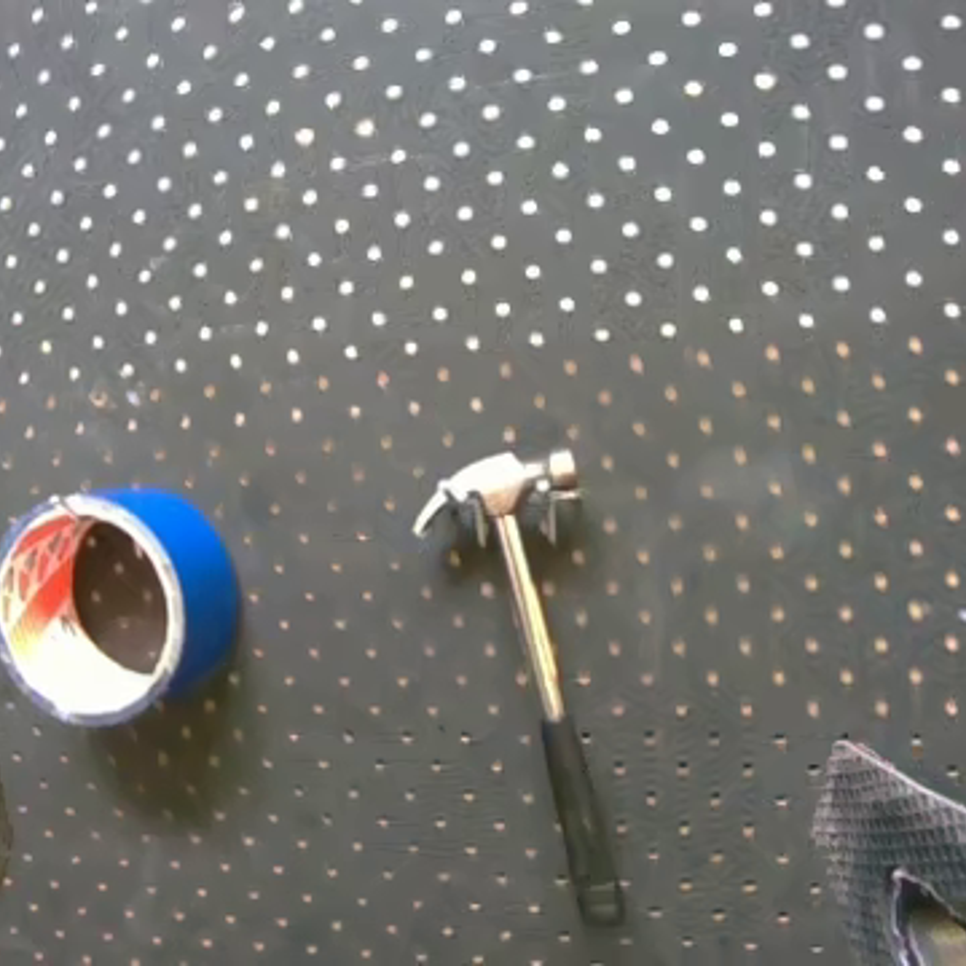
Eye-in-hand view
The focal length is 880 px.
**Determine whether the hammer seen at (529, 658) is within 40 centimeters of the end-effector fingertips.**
Yes.

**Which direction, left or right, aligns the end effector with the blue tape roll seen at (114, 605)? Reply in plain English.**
The lateral correction needed for the blue tape roll seen at (114, 605) is to the left.

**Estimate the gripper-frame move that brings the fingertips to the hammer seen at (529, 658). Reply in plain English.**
Measured from the fingertips in the gripper's own frame, the hammer seen at (529, 658) lies 4.3 centimeters right, 15.7 centimeters down and 21.2 centimeters forward.

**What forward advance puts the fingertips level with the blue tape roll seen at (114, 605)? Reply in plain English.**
In the pointing direction, the distance still to close between the jaws and the blue tape roll seen at (114, 605) is 25.6 centimeters.

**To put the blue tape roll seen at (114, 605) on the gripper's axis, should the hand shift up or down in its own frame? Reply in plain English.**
For pointing at the blue tape roll seen at (114, 605), the required vertical shift in the gripper frame is down.

